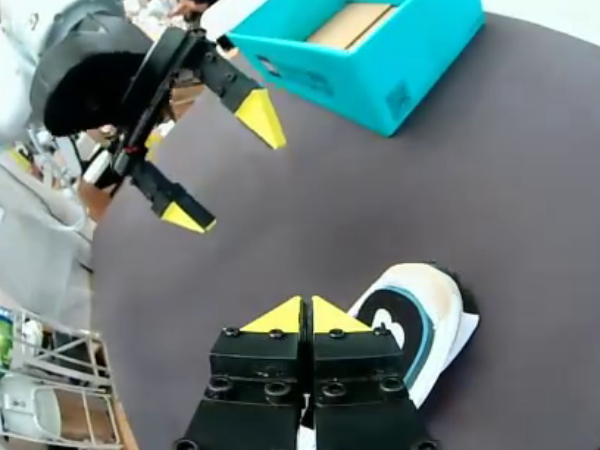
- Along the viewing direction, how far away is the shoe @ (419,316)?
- 18.8 centimeters
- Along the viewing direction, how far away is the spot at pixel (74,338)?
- 167.5 centimeters
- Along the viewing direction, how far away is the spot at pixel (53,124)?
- 13.7 centimeters
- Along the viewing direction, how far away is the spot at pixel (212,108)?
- 69.2 centimeters
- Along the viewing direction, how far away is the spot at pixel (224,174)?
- 54.1 centimeters
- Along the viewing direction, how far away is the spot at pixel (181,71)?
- 18.3 centimeters
